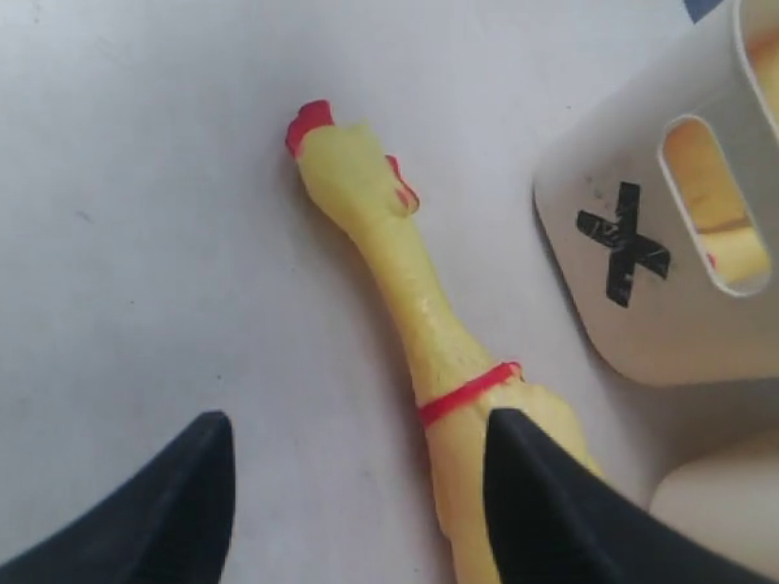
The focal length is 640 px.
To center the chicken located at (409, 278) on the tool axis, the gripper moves 2.4 cm to the right and 2.6 cm down.
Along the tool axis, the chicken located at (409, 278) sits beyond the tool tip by 16.6 cm.
